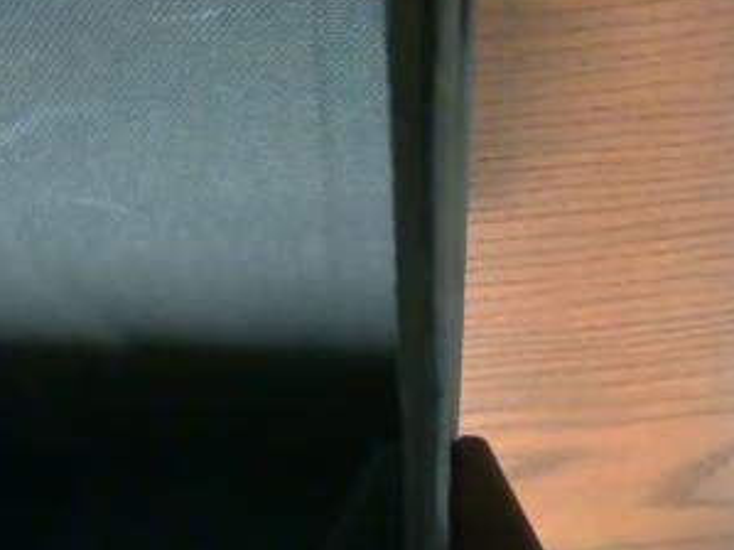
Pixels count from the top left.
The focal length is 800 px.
<question>Compute the depth of the surface at x=597, y=290 in camera coordinates. I need it in cm. Roughly is fine. Write numbers in words.</question>
<answer>Twenty-two centimetres</answer>
<question>How far into the scene is the surface at x=470, y=507, counting from the camera, in cm? Roughly is fine. Write numbers in words.</question>
<answer>Eight centimetres</answer>
<question>Quick one: depth of the surface at x=470, y=335, in cm? Roughly is fine. Write numbers in words.</question>
<answer>Twenty-three centimetres</answer>
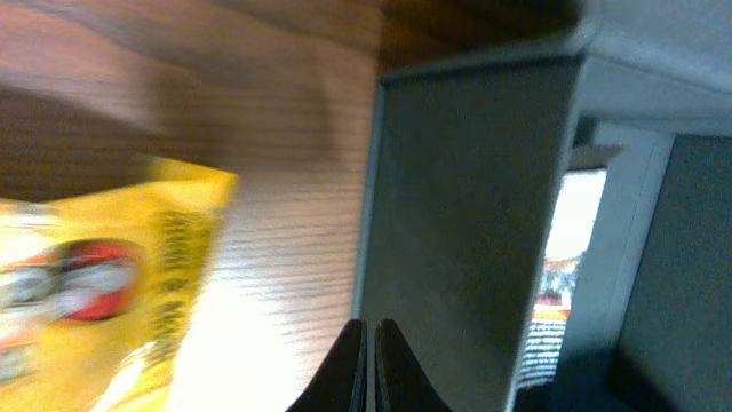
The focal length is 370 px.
<question>Compute the depth of the surface at x=550, y=387 in camera coordinates. I need it in cm. Roughly is fine. Write numbers in words.</question>
<answer>Twenty-two centimetres</answer>
<question>How far into the scene is the surface at x=589, y=188, counting from the camera, in cm? Roughly is fine. Write numbers in words.</question>
<answer>Seventeen centimetres</answer>
<question>Quick one: depth of the surface at x=166, y=211, in cm? Roughly is fine. Write numbers in words.</question>
<answer>Nine centimetres</answer>
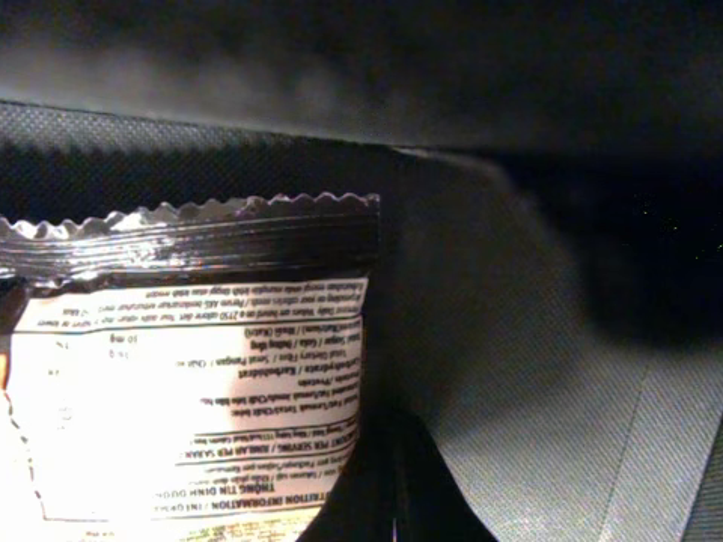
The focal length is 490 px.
<question>Compute the depth of the surface at x=512, y=484 in camera coordinates. I need it in cm. Roughly is fine. Write numbers in words.</question>
<answer>Ten centimetres</answer>
<question>How far into the scene is the surface at x=134, y=282, counting from the camera, in cm? Roughly is fine. Write numbers in words.</question>
<answer>Eight centimetres</answer>
<question>Quick one: depth of the surface at x=485, y=322, in cm? Roughly is fine. Write numbers in words.</question>
<answer>Nine centimetres</answer>
